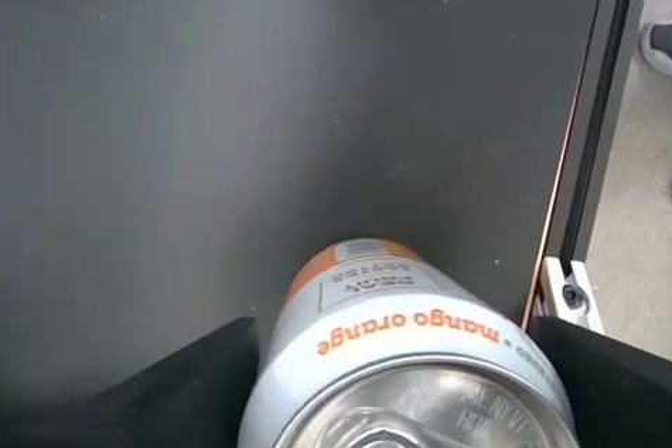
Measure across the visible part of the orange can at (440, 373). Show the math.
True span ~ 5.0 cm
Edge pixels: (259, 373), (556, 373)
Span in pixels = 556 - 259 = 297 px
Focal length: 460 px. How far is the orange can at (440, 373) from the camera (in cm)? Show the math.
Depth = focal length * true span / span in pixels = 460 * 5.0 / 297 = 7.7 cm
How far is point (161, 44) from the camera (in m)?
0.17
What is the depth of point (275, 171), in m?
0.18
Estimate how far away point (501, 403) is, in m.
0.07
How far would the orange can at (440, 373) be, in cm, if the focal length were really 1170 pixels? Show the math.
Depth = focal length * true span / span in pixels = 1170 * 5.0 / 297 = 19.7 cm
